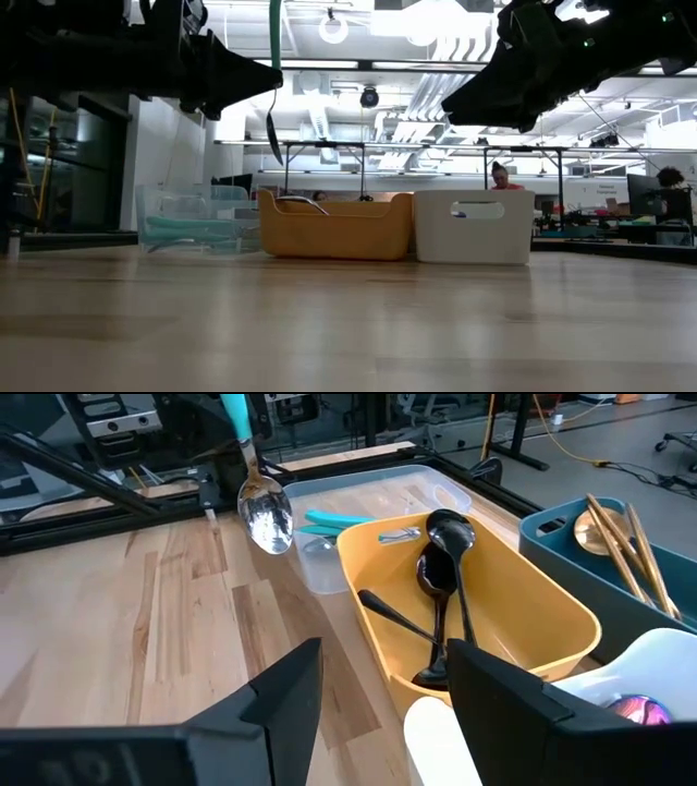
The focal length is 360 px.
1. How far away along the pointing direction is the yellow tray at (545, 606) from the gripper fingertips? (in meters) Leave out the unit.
0.151
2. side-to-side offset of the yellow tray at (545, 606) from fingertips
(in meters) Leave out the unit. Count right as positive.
0.133
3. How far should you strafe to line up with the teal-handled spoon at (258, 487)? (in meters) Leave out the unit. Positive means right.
-0.077
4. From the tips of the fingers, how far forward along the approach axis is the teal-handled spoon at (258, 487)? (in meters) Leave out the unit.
0.153
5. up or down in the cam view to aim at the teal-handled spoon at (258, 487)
up
